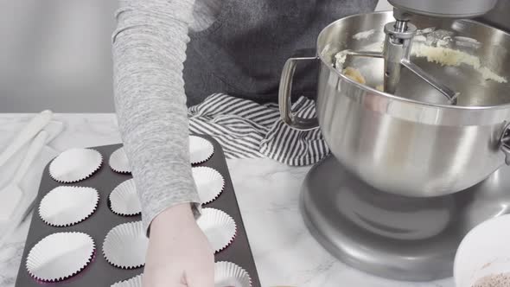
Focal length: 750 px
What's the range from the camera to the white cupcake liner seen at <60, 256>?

85.9 cm.

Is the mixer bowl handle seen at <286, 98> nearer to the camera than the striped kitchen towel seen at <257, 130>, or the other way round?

The mixer bowl handle.

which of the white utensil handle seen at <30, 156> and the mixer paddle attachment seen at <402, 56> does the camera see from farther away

The white utensil handle is the more distant one.

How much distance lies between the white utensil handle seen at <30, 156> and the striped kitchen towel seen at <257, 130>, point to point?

Somewhere around 31.6 cm.

